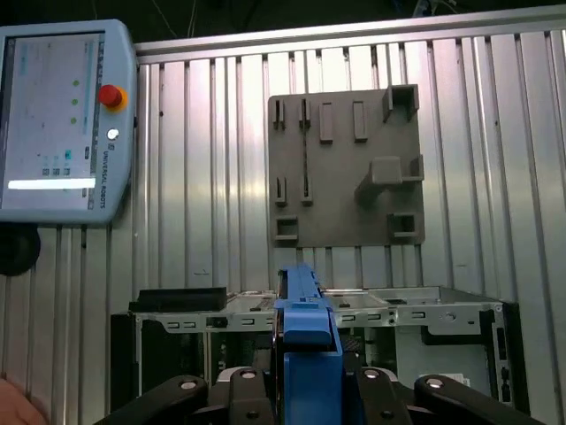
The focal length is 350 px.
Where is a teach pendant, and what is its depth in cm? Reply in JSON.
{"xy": [63, 123], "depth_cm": 50.5}
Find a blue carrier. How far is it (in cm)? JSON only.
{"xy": [306, 328], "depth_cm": 12.7}
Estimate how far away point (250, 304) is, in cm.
36.5
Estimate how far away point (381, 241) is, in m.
0.474
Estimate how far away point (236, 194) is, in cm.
50.5
